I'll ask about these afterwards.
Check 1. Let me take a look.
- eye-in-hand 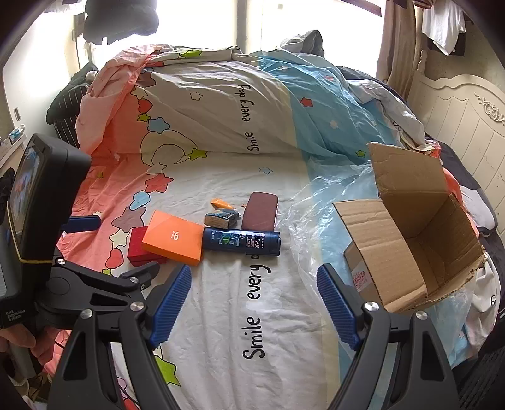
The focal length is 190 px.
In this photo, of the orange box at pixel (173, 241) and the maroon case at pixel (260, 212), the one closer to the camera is the orange box.
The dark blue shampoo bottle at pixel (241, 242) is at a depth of 32.2 cm.
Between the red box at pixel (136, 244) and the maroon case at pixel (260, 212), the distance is 24.7 cm.
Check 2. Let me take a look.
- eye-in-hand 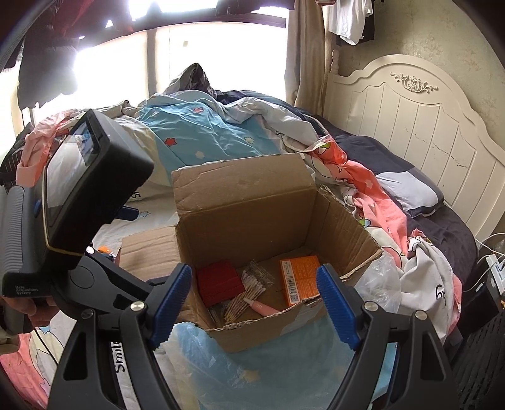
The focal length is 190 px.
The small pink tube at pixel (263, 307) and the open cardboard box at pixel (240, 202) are 17.8 cm apart.
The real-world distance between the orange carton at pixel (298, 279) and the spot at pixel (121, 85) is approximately 149.6 cm.
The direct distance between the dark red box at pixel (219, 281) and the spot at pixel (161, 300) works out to 22.7 cm.
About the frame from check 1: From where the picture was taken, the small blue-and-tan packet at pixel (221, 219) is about 32.6 cm away.
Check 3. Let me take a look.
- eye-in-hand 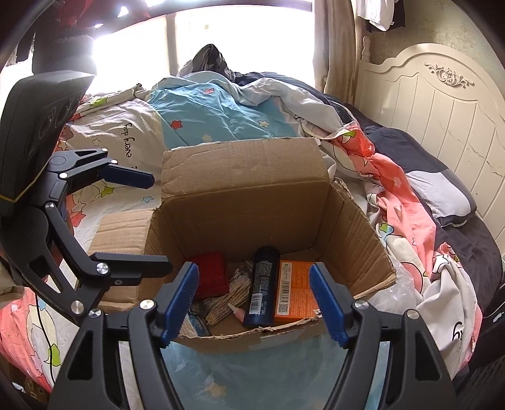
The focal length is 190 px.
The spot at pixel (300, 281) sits 27.8 cm from the camera.
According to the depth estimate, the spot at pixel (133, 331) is 5.5 cm from the camera.
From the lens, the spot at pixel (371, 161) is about 45.3 cm away.
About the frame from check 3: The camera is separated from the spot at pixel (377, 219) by 38.1 cm.
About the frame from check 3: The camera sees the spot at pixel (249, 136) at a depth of 47.4 cm.
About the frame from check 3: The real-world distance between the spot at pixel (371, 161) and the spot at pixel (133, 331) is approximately 58.2 cm.
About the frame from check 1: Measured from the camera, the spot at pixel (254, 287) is 30.2 cm away.
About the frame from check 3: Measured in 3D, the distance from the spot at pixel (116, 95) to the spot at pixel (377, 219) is 90.8 cm.
